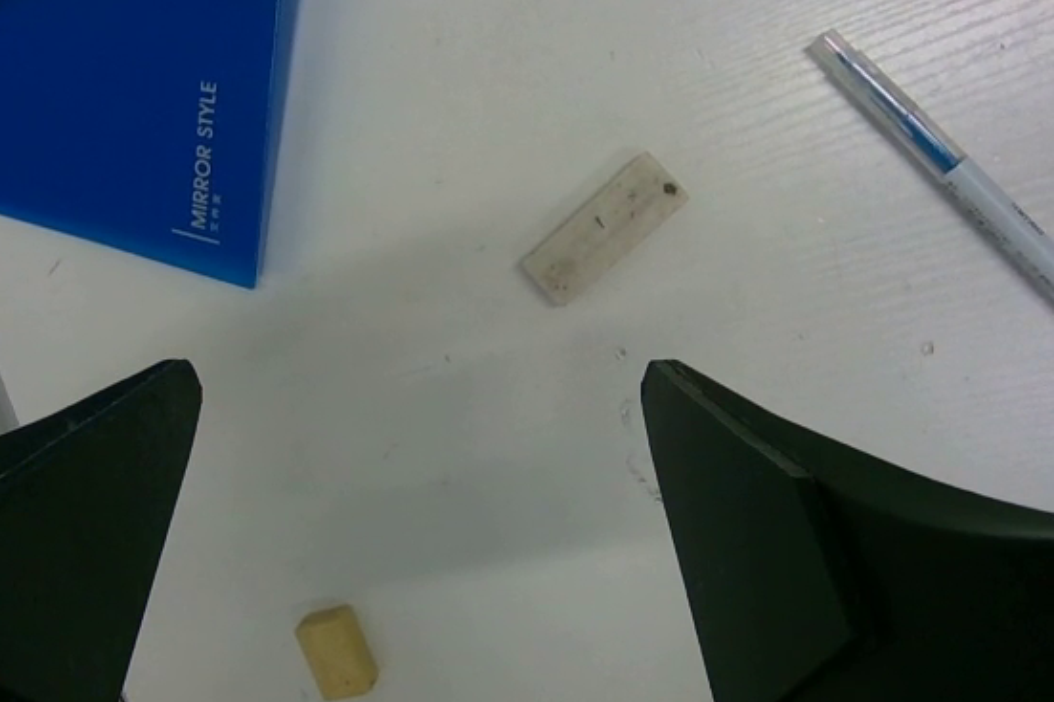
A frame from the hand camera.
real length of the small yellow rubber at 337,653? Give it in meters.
0.036

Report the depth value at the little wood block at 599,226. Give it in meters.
0.238

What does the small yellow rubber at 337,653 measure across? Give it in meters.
0.025

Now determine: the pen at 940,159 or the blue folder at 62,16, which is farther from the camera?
blue folder

